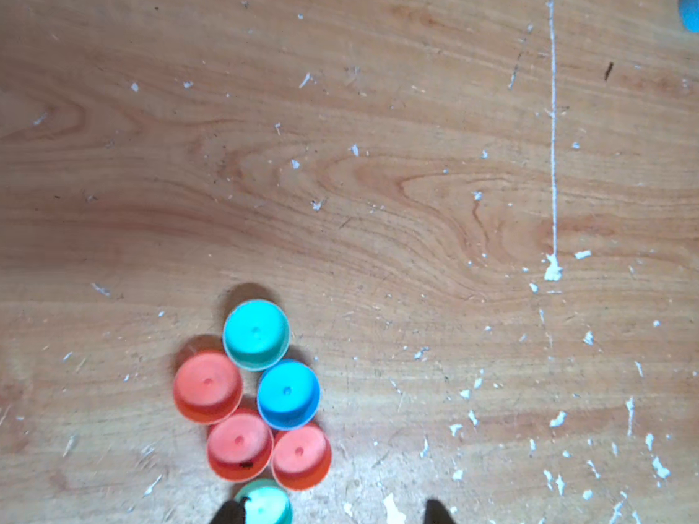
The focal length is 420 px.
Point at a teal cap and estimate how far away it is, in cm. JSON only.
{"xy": [258, 324], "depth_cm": 17.0}
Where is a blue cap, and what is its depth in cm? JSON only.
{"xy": [287, 394], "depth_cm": 17.6}
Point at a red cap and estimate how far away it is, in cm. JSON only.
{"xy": [299, 448], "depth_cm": 17.9}
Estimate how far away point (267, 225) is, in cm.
17.0
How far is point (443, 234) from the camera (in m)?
0.194
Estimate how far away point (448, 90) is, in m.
0.189
